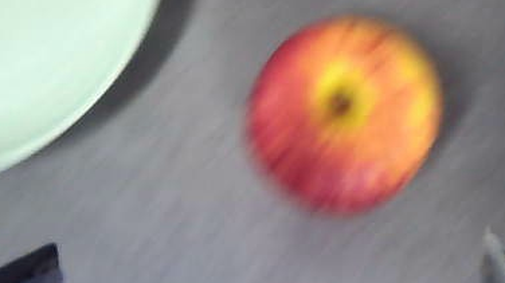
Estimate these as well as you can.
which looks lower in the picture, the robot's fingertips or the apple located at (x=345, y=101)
The robot's fingertips.

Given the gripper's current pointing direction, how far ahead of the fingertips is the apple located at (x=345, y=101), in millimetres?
89 millimetres.

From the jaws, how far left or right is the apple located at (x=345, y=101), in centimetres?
2.4 centimetres right.

